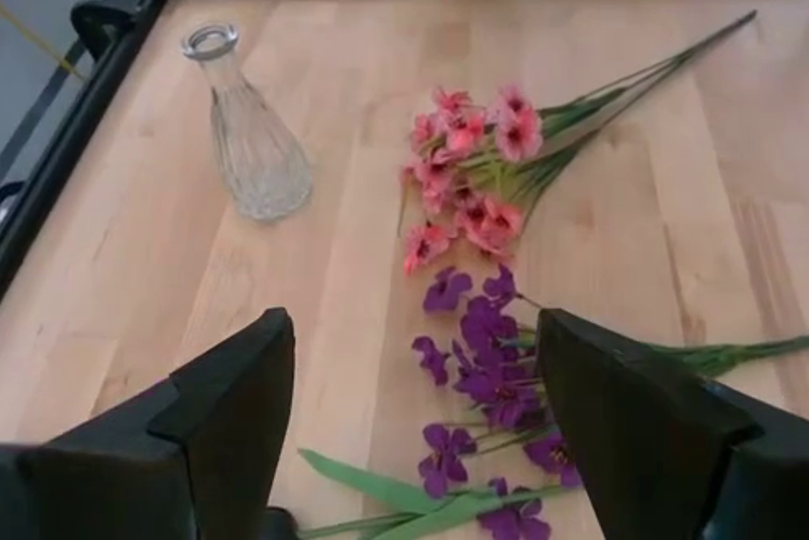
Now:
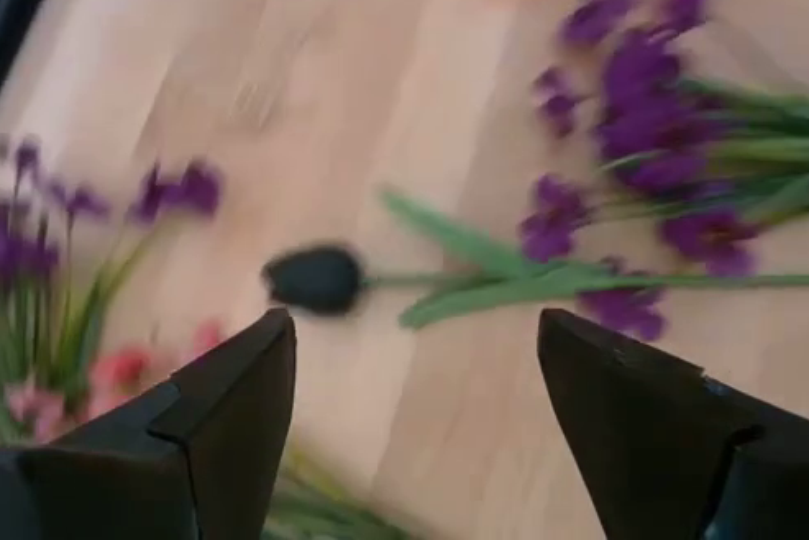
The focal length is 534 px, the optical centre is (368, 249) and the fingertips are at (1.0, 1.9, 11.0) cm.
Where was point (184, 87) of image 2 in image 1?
[127, 376]
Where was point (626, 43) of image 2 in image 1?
[471, 311]
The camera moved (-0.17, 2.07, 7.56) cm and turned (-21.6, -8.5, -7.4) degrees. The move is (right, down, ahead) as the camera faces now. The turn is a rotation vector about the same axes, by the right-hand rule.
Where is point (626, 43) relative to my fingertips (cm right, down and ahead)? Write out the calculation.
In image 1: (471, 311)
Lens distortion: small
With the camera's turn undone = (471, 311) rotated by (21.6, 8.5, 7.4) degrees = (565, 124)
Disparity in y = 124 - 43 = 81 px
Pixels from centre = 124 - 249 = -125 px
Depth = (focal length * move down - pixels from centre * move ahead) / disparity = (534 * 2.07 - (-125) * 7.56) / 81 = (1105.38 - (-945)) / 81 = 2050.38 / 81 = 25.3 cm
Right of the camera ≈ 12.4 cm
Down from the camera ≈ -9.9 cm
Offset = (right, down, depth) - fingertips = (12.4, -9.9, 25.3) - (1.0, 1.9, 11.0) = (11.4, -11.8, 14.3) cm
Between the fingers? no
